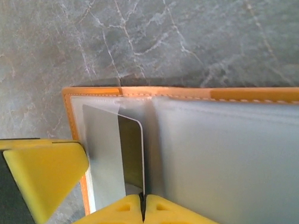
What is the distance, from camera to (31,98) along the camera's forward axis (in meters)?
0.188

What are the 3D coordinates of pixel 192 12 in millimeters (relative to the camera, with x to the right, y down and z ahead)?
(14, -31, 73)

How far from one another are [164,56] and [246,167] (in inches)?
1.82

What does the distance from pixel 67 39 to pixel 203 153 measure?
0.096m

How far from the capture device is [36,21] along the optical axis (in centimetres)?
14.5

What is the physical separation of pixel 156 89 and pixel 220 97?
0.026 metres

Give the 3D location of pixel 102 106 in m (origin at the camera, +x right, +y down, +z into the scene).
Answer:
(-0.023, -0.003, 0.114)

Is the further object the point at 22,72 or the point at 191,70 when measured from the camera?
the point at 22,72

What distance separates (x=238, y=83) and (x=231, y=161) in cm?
2.4

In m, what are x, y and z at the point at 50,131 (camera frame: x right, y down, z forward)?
(-0.076, 0.015, 0.178)

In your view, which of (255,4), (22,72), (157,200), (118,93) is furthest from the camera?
(22,72)

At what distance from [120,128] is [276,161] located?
0.212 feet

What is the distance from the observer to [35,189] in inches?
3.75

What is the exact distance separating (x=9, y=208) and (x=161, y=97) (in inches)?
2.96

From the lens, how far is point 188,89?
0.261 ft

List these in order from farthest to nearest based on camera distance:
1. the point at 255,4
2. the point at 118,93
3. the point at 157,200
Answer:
1. the point at 118,93
2. the point at 157,200
3. the point at 255,4

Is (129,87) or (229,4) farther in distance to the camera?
(129,87)

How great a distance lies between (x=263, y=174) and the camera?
0.065m

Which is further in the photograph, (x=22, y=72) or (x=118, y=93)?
(x=22, y=72)

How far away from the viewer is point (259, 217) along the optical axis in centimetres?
6.9

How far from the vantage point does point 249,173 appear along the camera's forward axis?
0.068 meters

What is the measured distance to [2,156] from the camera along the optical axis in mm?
90

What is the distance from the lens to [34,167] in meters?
0.097
